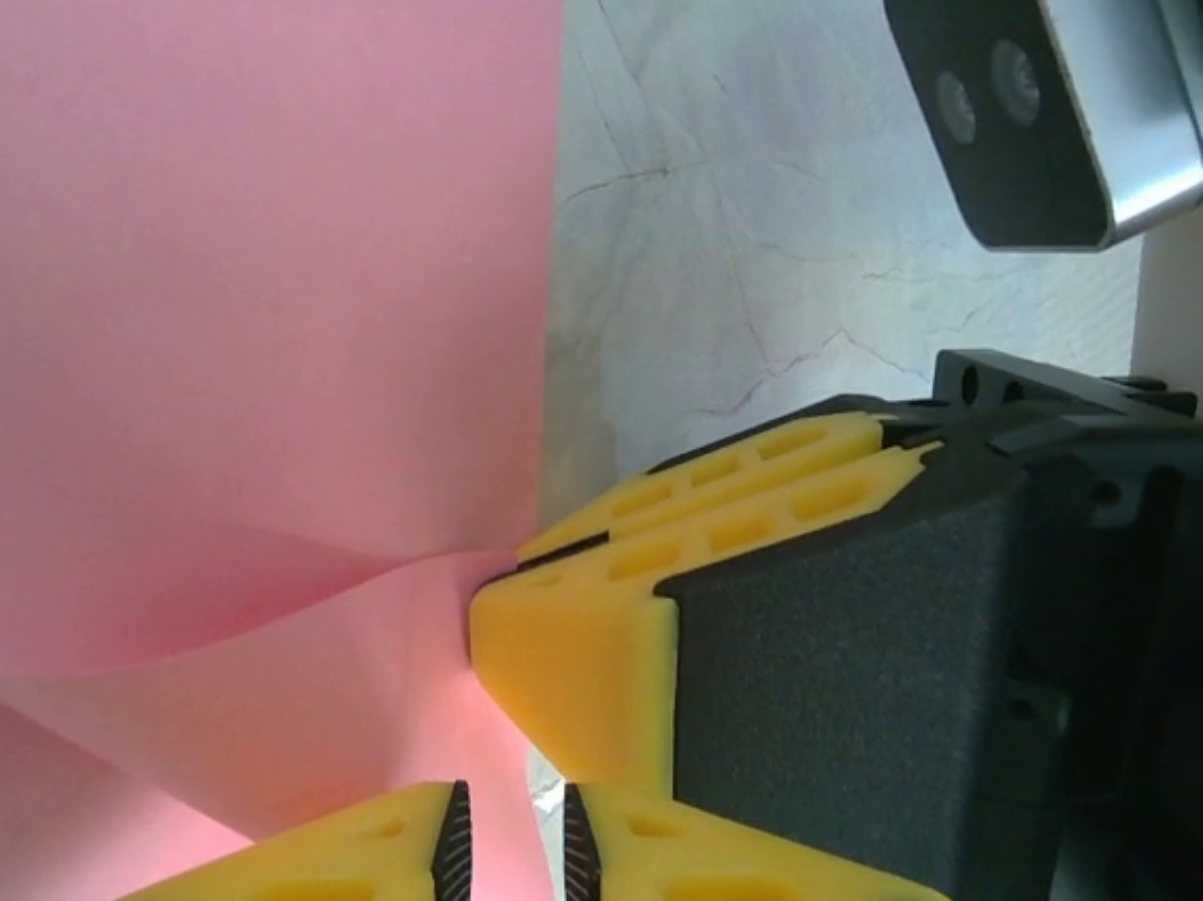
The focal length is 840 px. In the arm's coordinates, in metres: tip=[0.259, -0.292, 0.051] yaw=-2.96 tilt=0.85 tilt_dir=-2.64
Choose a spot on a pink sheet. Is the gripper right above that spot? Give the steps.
Pink sheet: pixel (192, 258)
Going straight down, the gripper lands at: (351, 736)
Error right in the picture: about -0.016 m
Error up in the picture: about 0.062 m
Picture right, in the arm's axes = (cos(yaw), sin(yaw)) = (cos(-2.96), sin(-2.96)) = (-0.984, -0.181)
Picture up, in the arm's axes = (-sin(yaw), cos(yaw)) = (0.181, -0.984)
Move = error right * picture right + error up * picture up = -0.016 * (-0.984, -0.181) + 0.062 * (0.181, -0.984) = (0.027, -0.058) m
Target = tip + move = (0.259, -0.292) + (0.027, -0.058) = (0.286, -0.350) m
Length of the move = sqrt(0.027^2 + (-0.058)^2) = 0.064 m
Lined up (within 0.02 m)? 0.064 >= 0.02, so no
